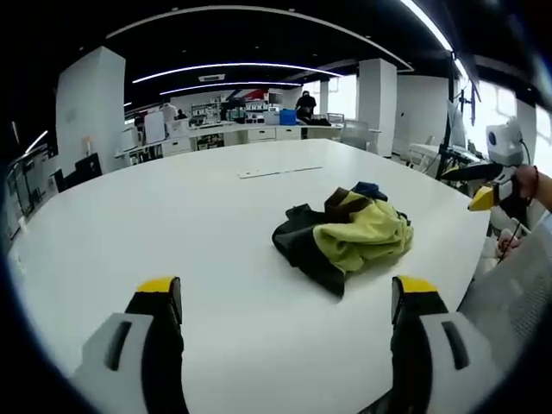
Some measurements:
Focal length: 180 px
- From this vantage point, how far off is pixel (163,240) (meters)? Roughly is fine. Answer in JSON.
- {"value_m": 0.27}
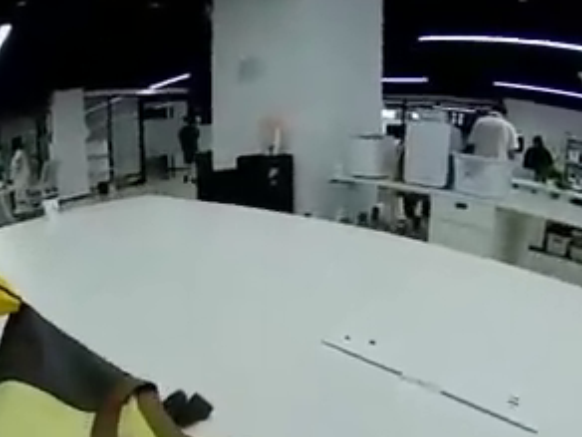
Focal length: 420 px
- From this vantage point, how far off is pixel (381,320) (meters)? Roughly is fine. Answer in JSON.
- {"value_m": 0.60}
